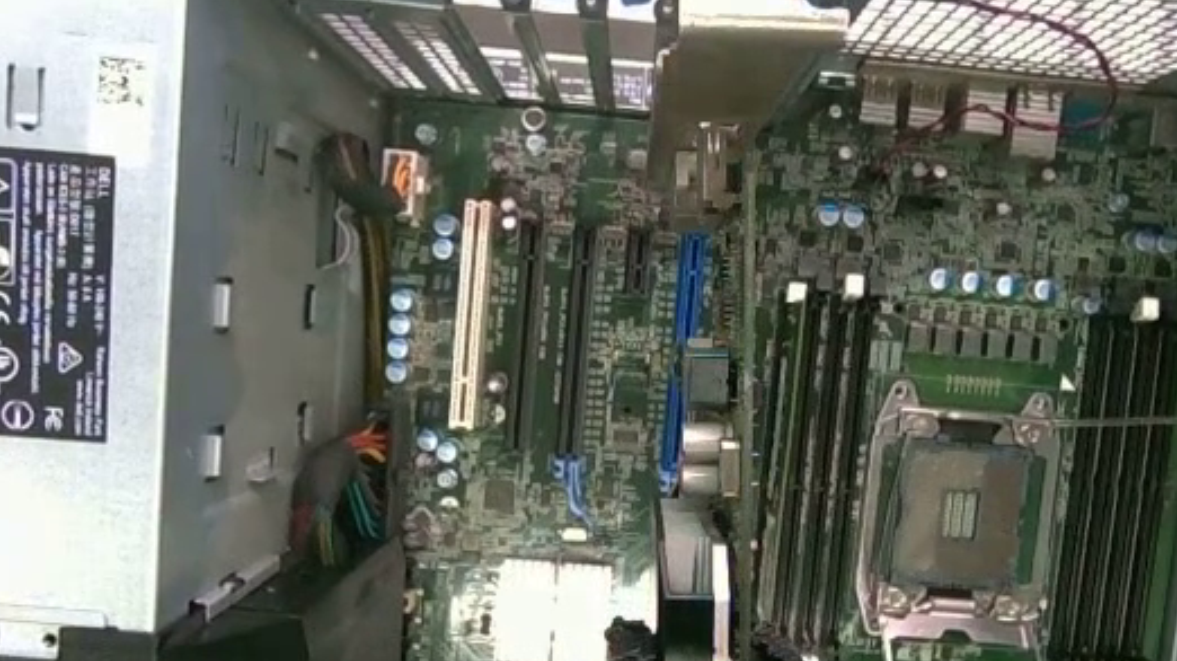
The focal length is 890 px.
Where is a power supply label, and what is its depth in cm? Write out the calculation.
Position in the image: (10, 283)
Endpoints: (19, 436), (26, 150)
Size in pixels = √((26 - 19)² + (436 - 150)²) = 286 px
Real size ≈ 6.4 cm
Distance from the camera = focal length · real size / size in pixels = 890 · 6.4 / 286 = 19.9 cm
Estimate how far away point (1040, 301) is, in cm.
34.3
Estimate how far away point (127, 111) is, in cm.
19.5
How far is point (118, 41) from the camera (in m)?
0.19
